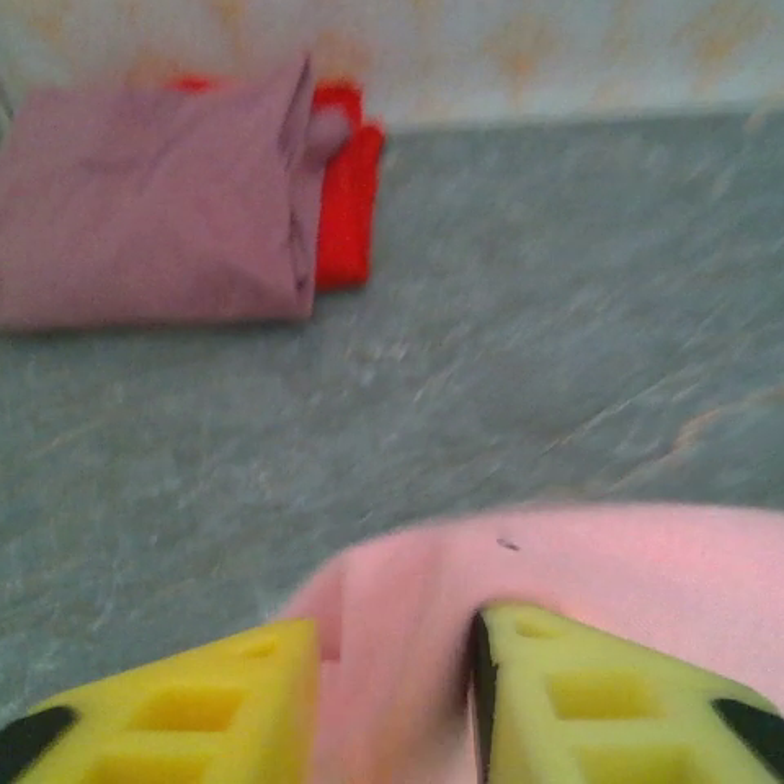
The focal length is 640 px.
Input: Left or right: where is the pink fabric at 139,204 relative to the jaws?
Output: left
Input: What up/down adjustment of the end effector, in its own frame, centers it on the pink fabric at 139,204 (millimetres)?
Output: up: 5
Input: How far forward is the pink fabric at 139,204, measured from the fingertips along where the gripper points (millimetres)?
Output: 336
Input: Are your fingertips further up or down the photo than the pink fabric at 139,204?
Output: down
